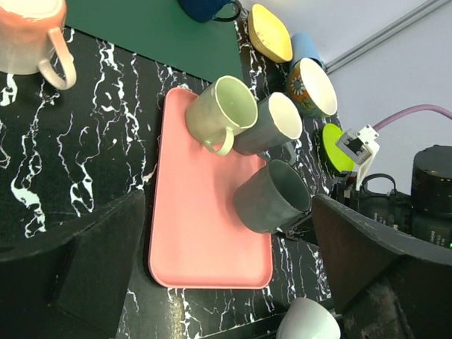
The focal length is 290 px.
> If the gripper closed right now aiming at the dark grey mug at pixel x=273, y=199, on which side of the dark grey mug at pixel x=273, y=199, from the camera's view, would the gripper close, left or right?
left
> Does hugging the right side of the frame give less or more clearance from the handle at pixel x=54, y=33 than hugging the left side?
more
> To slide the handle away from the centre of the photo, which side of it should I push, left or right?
right
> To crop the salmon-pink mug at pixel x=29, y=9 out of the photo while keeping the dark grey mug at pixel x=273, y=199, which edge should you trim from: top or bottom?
top
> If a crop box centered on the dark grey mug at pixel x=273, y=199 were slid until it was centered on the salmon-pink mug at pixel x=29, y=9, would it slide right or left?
left
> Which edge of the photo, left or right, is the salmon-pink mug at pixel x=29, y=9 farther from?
right
